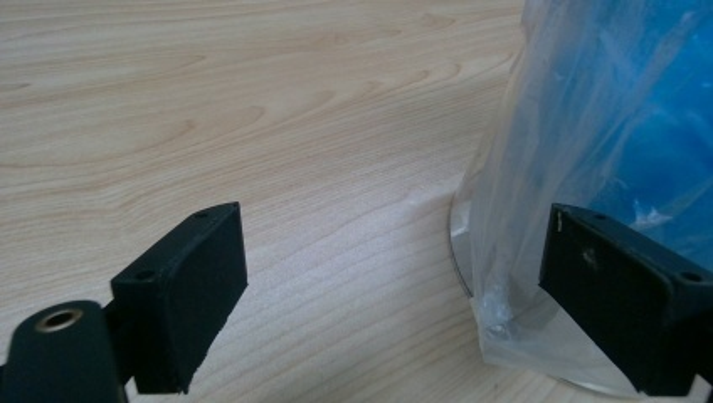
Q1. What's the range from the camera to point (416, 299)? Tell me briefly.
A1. Estimated at 0.171 m.

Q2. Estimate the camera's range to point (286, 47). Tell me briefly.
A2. Around 0.266 m.

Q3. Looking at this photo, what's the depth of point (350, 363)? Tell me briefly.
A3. 0.150 m, roughly.

